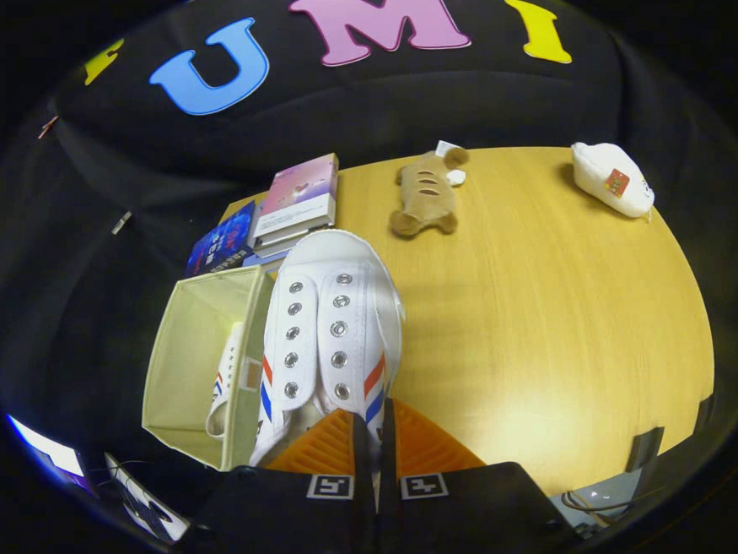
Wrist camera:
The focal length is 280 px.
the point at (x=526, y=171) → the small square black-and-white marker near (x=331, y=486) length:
68.1 centimeters.
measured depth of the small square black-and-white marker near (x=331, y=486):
5.6 centimeters.
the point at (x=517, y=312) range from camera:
34.5 centimeters.
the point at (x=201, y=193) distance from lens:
84.5 centimeters.
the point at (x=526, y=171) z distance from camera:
51.3 centimeters.
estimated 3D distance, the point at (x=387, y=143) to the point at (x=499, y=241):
45.7 centimeters.
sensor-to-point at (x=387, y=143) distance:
67.0 centimeters.
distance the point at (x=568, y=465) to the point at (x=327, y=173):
69.8 centimeters.
